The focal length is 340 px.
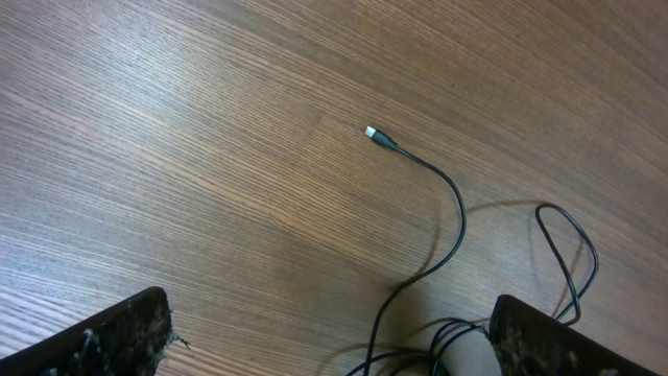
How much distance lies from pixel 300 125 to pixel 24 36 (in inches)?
7.60

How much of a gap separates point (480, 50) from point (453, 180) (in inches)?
4.54

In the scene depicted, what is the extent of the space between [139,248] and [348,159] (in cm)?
17.8

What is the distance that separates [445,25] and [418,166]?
121mm

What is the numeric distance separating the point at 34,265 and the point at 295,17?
268mm

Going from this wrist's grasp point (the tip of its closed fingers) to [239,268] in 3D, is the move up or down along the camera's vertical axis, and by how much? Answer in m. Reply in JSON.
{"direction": "down", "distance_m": 0.032}

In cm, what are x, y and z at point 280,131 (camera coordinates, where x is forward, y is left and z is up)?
(26.9, 4.4, 4.6)

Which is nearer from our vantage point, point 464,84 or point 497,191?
point 464,84

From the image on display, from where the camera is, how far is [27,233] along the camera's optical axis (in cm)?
24.2

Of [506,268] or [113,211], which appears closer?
[113,211]

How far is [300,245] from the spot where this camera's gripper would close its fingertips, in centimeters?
19.3

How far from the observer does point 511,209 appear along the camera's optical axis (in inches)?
12.78

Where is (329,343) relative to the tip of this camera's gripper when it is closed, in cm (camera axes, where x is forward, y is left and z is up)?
(20.9, 0.5, -10.5)

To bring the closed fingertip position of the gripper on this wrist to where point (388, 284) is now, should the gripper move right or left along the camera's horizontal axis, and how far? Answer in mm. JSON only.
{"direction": "right", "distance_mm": 49}

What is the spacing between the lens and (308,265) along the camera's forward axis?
290 mm

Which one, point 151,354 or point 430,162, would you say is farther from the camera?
point 430,162

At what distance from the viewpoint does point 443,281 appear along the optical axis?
0.32 m

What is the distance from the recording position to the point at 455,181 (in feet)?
1.01

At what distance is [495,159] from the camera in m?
0.31

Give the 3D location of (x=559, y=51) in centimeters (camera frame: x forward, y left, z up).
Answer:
(31.1, -20.8, 12.7)

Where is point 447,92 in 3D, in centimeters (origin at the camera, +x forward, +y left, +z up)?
(29.4, -9.7, 8.4)

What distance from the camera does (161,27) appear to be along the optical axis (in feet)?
0.79

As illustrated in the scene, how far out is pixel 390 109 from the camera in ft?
0.94

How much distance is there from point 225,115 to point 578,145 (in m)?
0.33

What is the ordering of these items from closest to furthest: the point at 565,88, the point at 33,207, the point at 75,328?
1. the point at 75,328
2. the point at 33,207
3. the point at 565,88

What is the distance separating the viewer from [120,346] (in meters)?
0.07

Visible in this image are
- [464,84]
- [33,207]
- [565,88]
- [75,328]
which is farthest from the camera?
[565,88]
